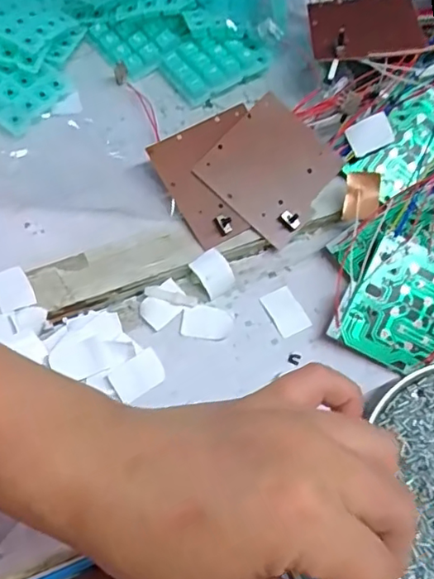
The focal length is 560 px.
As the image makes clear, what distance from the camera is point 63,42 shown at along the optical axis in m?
0.405

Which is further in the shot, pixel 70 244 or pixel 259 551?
pixel 70 244

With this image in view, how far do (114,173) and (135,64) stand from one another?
0.097 metres

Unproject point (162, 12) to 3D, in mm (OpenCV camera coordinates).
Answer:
(-38, -193, 405)

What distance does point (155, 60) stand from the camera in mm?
416

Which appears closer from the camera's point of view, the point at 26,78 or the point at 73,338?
the point at 73,338

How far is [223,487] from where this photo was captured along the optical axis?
0.180m

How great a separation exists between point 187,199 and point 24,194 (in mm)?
103

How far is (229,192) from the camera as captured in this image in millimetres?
354

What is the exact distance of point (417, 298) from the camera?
1.091 feet

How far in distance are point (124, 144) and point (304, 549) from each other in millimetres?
289

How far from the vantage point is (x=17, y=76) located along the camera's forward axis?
0.381 meters

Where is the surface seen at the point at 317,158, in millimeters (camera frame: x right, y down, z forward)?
(63, -83, 365)

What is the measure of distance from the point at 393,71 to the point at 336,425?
0.858 feet

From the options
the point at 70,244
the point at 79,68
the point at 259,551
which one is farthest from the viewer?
the point at 79,68

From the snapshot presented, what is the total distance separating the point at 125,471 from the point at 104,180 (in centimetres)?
22.1

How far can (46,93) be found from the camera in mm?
386

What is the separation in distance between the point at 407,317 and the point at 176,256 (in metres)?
0.140

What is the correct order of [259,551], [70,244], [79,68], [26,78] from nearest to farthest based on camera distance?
[259,551]
[70,244]
[26,78]
[79,68]

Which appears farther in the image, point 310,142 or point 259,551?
point 310,142

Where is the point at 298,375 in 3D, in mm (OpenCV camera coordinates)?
(34, 37, 238)

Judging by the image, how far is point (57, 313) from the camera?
0.318 m

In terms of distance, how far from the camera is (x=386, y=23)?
391 mm
